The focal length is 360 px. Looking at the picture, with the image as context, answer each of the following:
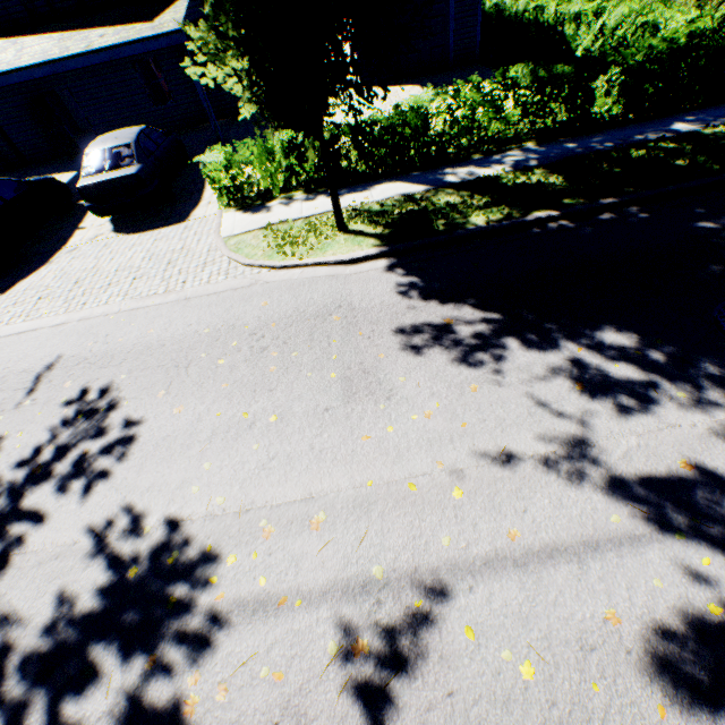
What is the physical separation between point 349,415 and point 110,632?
312 centimetres

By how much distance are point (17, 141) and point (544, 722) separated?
79.9 ft

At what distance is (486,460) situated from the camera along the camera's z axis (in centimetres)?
391

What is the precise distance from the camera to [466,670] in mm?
2830

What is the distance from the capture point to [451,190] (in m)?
7.96

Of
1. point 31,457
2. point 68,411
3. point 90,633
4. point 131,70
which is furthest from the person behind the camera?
point 131,70

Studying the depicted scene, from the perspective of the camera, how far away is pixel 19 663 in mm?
3352

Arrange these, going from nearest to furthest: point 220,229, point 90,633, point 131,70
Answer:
point 90,633
point 220,229
point 131,70

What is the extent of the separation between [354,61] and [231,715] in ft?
25.4

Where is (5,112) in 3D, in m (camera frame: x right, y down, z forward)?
(-14.89, -10.41, 15.10)

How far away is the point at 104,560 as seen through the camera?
3857 mm

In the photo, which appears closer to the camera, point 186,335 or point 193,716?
point 193,716

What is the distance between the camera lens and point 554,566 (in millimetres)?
3174

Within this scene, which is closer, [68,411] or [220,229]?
[68,411]

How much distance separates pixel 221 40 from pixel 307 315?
3.81 metres

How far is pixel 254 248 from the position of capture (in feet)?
25.2

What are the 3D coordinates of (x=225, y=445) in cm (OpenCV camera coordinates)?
(-172, 105, 457)

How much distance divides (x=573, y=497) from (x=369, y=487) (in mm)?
2011

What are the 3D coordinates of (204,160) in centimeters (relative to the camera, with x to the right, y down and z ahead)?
(-391, -500, 896)

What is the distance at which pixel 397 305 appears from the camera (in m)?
5.88

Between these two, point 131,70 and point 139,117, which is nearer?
point 131,70

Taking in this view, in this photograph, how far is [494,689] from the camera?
8.96ft

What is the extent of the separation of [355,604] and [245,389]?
3070mm
